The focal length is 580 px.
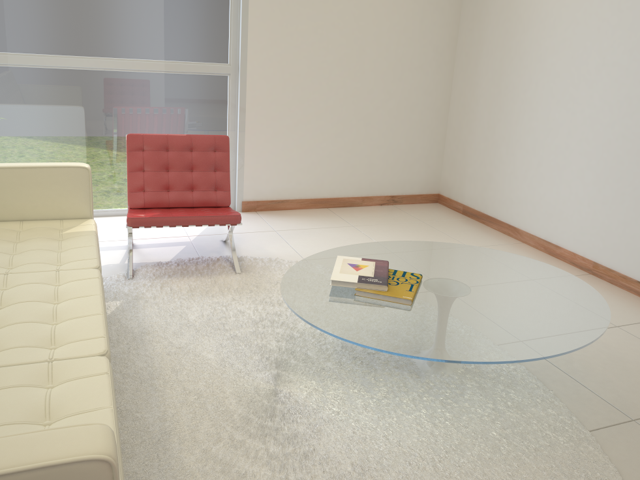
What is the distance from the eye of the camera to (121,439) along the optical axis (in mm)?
2164

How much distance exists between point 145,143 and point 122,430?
2.19 metres

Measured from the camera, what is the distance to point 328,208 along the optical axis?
5.44m

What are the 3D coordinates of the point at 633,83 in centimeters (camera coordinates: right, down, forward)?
(205, -102, 374)

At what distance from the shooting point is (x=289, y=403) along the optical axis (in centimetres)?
245

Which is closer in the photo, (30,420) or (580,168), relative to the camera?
(30,420)

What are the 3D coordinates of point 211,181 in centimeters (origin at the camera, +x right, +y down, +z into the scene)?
(-76, -41, 401)

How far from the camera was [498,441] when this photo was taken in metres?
2.30

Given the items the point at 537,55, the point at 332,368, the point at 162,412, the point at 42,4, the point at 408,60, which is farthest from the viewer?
the point at 408,60

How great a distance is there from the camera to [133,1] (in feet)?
14.2

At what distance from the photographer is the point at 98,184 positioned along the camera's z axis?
467cm

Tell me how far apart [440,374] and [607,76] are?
2533 mm

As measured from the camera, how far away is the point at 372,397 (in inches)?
99.5

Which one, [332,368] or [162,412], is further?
[332,368]

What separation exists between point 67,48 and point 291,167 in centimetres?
204

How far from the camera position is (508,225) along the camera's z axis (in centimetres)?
495

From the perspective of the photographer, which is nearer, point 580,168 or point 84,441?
point 84,441

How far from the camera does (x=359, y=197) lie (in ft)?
18.2

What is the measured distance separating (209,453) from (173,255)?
2.09 meters

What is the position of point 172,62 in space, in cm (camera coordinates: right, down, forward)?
(-119, -143, 458)

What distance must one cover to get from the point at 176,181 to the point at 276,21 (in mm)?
1738

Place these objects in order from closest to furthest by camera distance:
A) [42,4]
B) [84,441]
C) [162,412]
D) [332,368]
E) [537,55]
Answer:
1. [84,441]
2. [162,412]
3. [332,368]
4. [42,4]
5. [537,55]

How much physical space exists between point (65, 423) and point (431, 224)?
13.1 feet
